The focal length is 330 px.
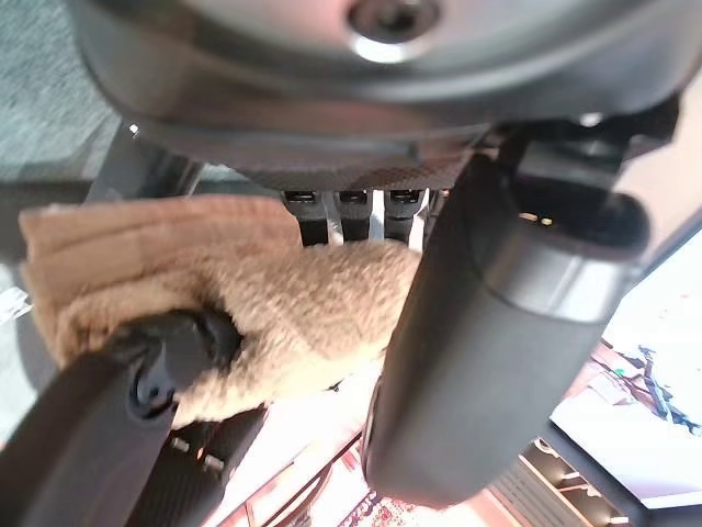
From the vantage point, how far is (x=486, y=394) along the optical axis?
6.8 cm

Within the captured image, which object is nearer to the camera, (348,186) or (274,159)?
(274,159)

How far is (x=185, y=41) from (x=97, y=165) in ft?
2.25

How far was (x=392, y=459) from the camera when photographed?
0.09 metres

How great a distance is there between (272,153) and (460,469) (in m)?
0.08

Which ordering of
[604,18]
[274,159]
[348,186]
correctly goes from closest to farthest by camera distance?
[604,18], [274,159], [348,186]

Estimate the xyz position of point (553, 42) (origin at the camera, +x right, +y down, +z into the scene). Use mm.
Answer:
(22, -28, 39)

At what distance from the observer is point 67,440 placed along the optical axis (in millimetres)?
88

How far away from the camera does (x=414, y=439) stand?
80mm

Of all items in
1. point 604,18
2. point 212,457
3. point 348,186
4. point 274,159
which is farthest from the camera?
point 212,457

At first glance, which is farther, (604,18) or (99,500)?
(99,500)

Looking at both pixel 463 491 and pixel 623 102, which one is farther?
pixel 463 491

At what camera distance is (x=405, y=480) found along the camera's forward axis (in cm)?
9.0

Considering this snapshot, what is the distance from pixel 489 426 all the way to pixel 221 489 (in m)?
0.17

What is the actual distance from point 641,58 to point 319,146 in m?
0.05

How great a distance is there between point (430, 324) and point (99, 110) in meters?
0.67

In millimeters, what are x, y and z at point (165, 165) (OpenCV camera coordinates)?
(-152, -84, 249)

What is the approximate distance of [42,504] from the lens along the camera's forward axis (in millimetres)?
81

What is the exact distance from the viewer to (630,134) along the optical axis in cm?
4.9

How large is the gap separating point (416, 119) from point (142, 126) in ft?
0.15

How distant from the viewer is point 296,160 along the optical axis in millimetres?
64

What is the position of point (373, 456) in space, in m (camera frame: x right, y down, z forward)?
(0.002, 0.052, 0.096)

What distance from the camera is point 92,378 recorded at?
9.8 cm
